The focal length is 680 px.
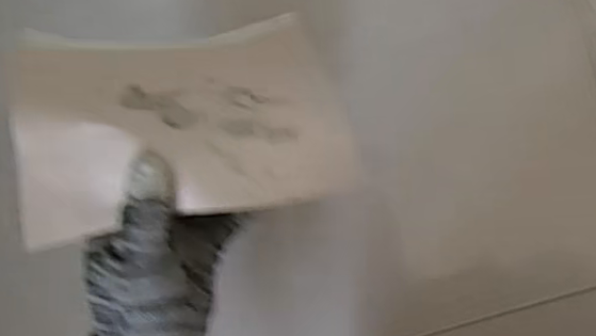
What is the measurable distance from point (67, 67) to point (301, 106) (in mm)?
131

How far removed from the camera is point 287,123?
37.6 centimetres

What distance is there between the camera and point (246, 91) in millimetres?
391

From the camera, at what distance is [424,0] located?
52.7 centimetres

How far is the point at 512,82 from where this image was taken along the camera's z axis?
0.524 metres

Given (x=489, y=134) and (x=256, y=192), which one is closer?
(x=256, y=192)

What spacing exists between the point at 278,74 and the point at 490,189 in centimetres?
22.4

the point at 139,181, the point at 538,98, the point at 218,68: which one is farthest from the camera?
the point at 538,98

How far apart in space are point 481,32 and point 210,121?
255mm

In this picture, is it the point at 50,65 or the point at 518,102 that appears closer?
the point at 50,65

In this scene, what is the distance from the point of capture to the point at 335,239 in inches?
20.53

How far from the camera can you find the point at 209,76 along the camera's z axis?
40.2 cm

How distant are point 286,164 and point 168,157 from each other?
62mm

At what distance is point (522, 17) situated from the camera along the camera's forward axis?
0.514 metres

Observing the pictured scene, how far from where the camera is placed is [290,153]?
36.6 cm

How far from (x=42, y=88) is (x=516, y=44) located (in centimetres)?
34.5

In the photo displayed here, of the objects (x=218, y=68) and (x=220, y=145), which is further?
(x=218, y=68)

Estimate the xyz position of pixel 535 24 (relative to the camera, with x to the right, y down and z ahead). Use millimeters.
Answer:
(178, -108, 511)

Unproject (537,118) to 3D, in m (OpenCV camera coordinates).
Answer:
(0.185, -0.038, 0.526)

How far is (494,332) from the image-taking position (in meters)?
0.513

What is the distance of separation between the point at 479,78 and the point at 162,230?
0.300 meters

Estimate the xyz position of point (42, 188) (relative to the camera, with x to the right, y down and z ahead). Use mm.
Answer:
(-133, 11, 350)

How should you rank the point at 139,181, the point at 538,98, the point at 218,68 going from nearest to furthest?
the point at 139,181, the point at 218,68, the point at 538,98
